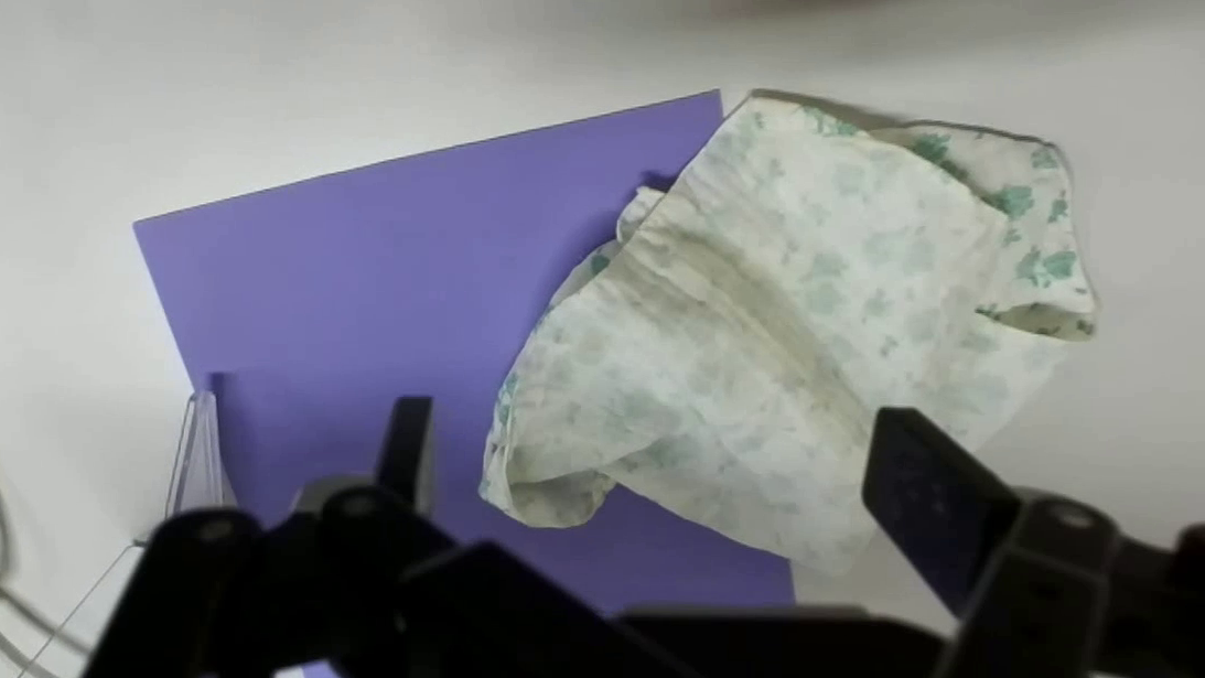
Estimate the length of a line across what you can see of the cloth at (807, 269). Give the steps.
Actual size ≈ 19.0 cm
Edge pixels: (765, 548), (831, 115)
Apparent size = √((831 - 765)² + (548 - 115)²) = 438 px
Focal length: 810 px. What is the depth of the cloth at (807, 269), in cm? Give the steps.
Depth = focal length · actual size / apparent size = 810 · 19.0 / 438 = 35.1 cm
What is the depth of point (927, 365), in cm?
32.0
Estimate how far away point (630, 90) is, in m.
0.322
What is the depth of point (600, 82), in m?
0.322
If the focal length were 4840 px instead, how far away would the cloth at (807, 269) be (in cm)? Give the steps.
Depth = focal length · actual size / apparent size = 4840 · 19.0 / 438 = 210.0 cm
